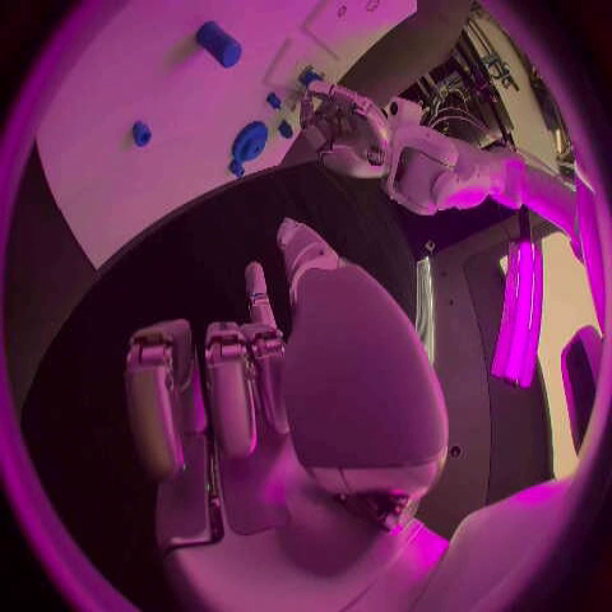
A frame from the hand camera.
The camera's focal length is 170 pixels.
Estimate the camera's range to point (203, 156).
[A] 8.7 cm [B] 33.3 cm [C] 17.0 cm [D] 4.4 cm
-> [C] 17.0 cm
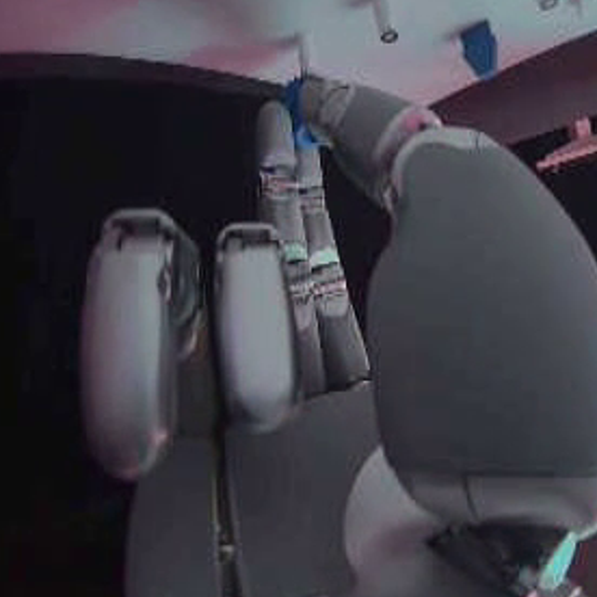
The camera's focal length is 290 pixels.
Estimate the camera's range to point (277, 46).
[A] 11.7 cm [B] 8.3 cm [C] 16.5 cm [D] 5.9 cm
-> [A] 11.7 cm
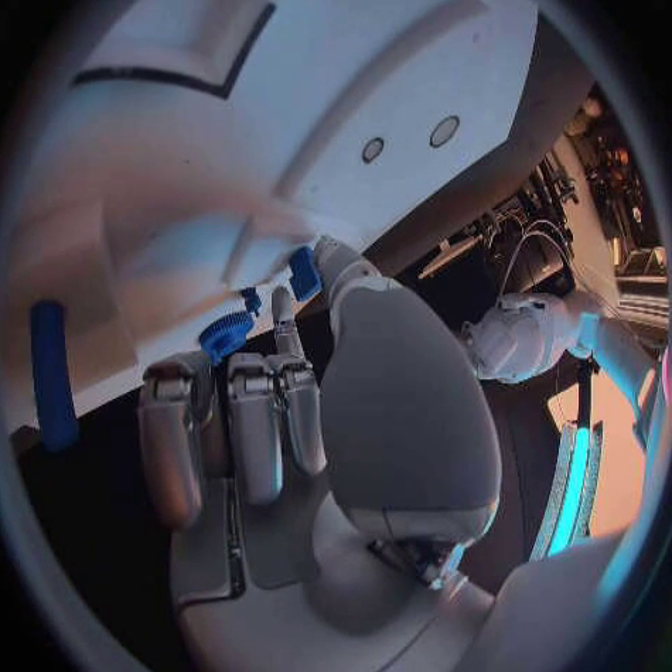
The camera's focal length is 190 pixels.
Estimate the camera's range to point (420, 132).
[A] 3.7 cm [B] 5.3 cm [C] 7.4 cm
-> [C] 7.4 cm
